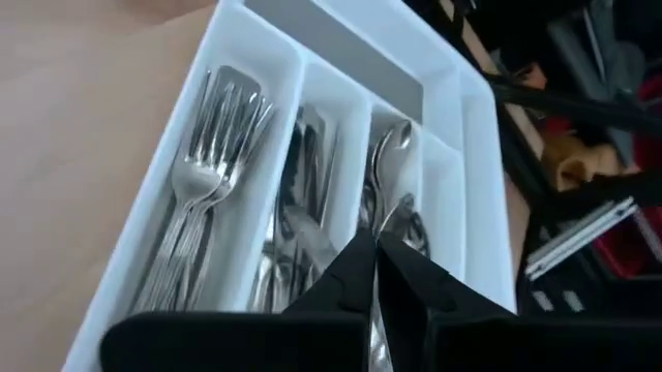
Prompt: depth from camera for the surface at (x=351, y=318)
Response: The surface at (x=351, y=318) sits about 3.5 cm away.

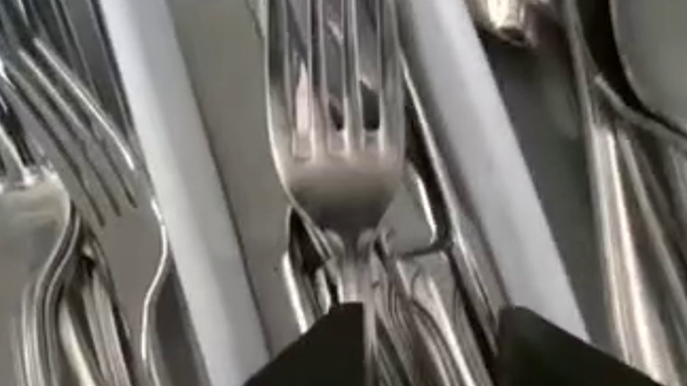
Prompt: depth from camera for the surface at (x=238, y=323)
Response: The surface at (x=238, y=323) sits about 12.6 cm away.

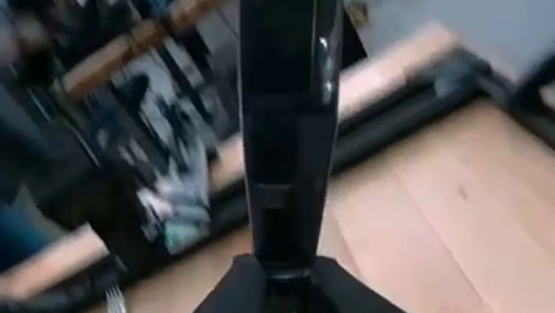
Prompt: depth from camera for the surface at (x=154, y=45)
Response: The surface at (x=154, y=45) sits about 174.9 cm away.

